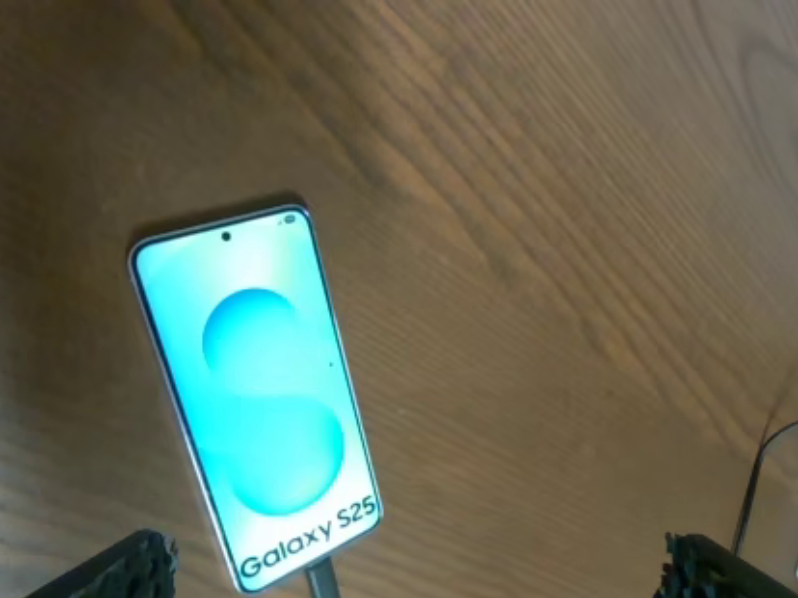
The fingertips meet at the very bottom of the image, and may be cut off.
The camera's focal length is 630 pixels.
- how far do I still have to push forward to be even with the phone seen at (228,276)
I need it in centimetres. Use a full sentence.
- The forward distance from the fingertips along the tool axis to the phone is 14.6cm.
- Identify whether the phone is left or right of the gripper in the image. Use a full sentence.
- The phone lies to the gripper's left.
